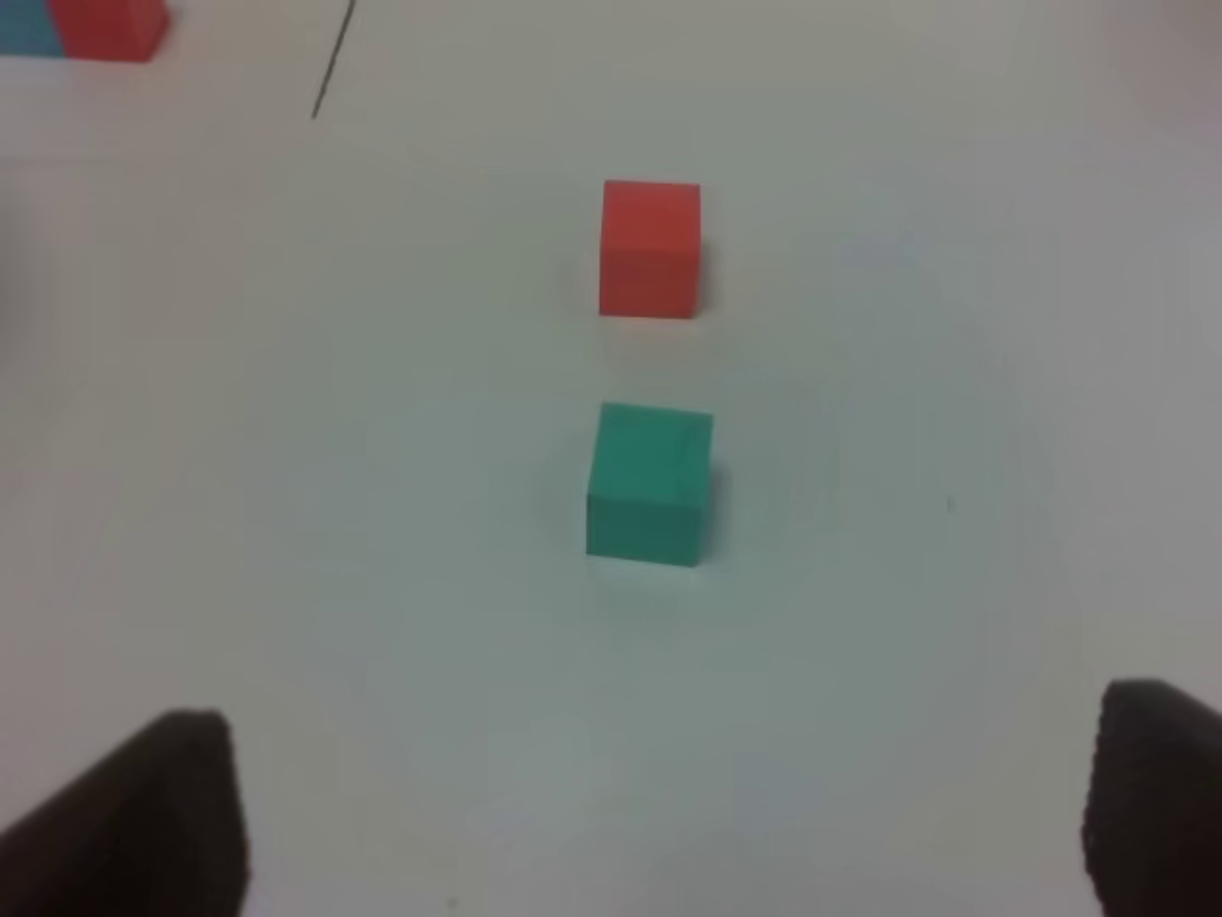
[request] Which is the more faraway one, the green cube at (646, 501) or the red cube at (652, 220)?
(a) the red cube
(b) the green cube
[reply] (a)
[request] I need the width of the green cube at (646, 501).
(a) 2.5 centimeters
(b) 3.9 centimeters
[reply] (b)
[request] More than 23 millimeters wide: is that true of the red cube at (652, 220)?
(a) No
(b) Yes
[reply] (b)
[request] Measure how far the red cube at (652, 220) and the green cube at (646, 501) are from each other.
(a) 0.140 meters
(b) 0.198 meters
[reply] (a)
